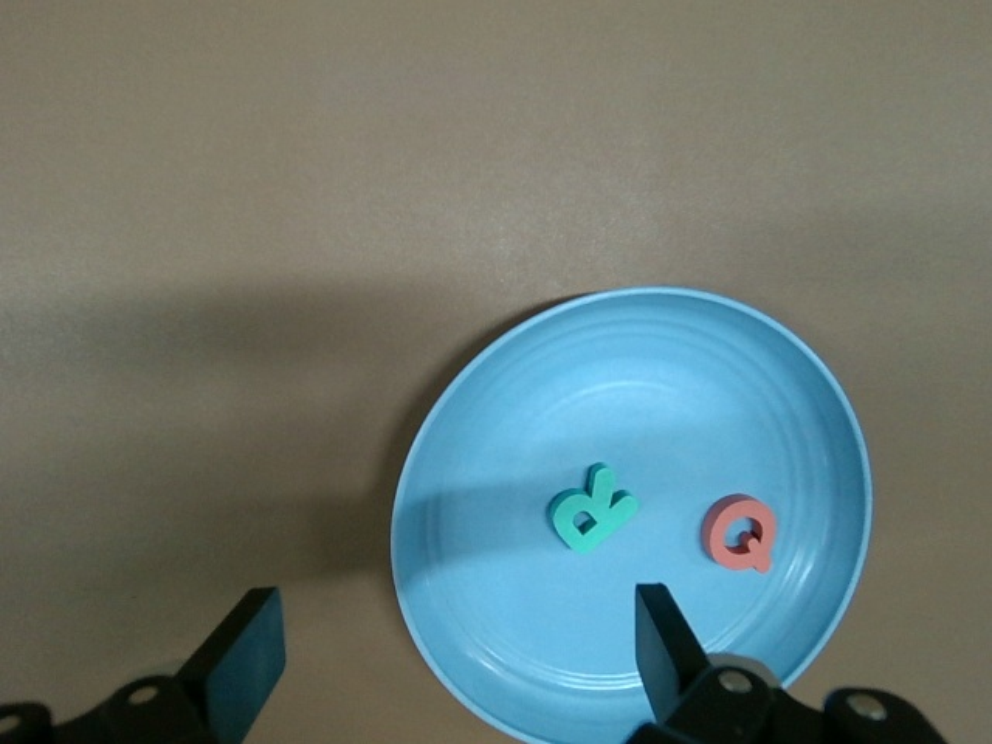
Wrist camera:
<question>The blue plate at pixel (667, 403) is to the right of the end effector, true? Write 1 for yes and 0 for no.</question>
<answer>1</answer>
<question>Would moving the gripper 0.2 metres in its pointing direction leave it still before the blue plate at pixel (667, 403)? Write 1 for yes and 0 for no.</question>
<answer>0</answer>
